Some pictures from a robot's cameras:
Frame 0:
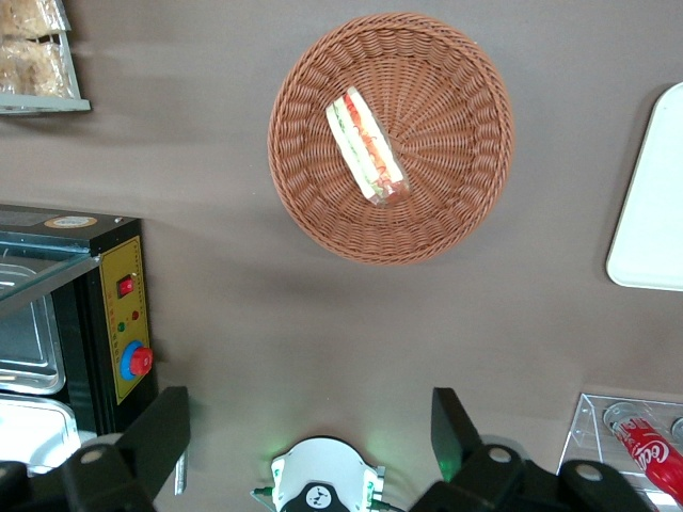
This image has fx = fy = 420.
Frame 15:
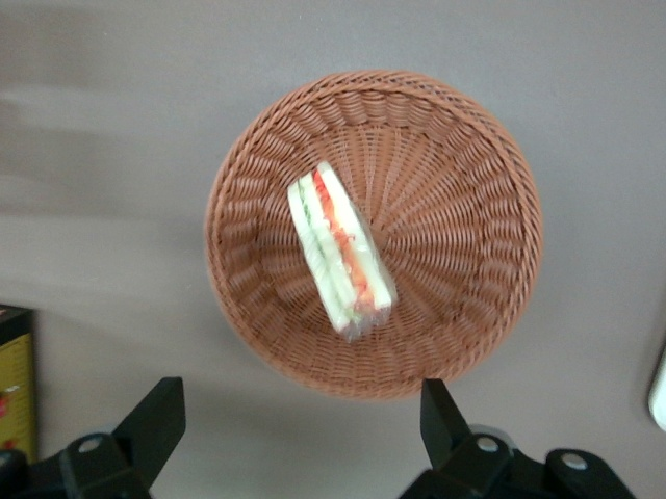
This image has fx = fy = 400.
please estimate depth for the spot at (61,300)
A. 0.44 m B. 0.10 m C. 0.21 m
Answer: A. 0.44 m
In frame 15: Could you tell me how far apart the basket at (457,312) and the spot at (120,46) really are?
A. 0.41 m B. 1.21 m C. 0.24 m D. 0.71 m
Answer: A. 0.41 m
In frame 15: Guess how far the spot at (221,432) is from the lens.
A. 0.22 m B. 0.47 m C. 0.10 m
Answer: B. 0.47 m
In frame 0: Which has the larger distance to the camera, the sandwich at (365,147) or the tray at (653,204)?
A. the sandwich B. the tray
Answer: B. the tray
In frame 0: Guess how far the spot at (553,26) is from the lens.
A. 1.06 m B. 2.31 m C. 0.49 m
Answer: C. 0.49 m
